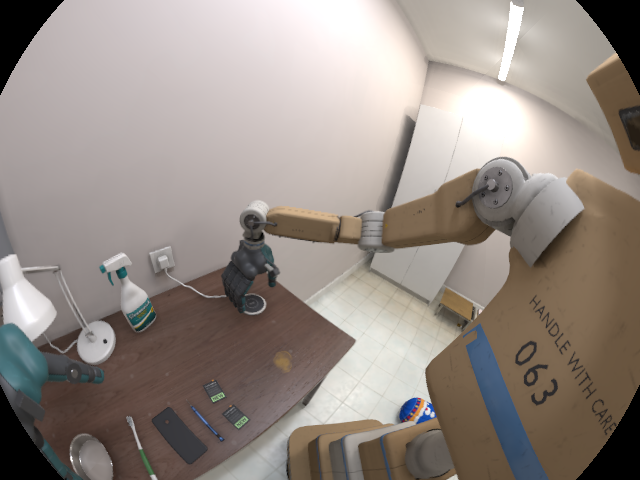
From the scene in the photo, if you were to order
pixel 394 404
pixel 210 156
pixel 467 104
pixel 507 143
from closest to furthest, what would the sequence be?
pixel 210 156 < pixel 394 404 < pixel 507 143 < pixel 467 104

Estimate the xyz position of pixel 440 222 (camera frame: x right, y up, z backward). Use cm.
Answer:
(20.6, 3.0, -32.0)

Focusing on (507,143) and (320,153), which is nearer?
(320,153)

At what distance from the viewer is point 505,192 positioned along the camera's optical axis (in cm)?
18.8

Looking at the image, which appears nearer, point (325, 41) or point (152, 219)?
point (152, 219)

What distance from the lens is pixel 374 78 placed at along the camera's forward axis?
1.028 m

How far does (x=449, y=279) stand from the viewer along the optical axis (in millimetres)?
2167

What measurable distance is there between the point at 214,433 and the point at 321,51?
1.345m

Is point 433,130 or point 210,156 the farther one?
point 433,130

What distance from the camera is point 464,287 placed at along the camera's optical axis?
2060mm

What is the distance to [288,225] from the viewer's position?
528 millimetres

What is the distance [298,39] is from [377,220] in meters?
0.767

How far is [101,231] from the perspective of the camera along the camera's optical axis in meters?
0.374

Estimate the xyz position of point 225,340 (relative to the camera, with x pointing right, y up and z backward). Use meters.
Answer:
(-0.289, -0.307, -0.552)

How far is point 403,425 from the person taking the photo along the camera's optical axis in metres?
0.450

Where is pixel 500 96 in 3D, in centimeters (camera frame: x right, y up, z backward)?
(182.3, 145.0, -121.4)

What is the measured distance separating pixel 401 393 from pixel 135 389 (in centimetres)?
149.5

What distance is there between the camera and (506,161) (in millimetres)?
189

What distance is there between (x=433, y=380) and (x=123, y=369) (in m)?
0.751

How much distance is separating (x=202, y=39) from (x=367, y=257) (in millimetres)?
2473

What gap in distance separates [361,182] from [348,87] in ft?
2.397

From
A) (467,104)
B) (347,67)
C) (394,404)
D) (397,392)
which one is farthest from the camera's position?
(467,104)

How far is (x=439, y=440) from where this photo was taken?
217 mm
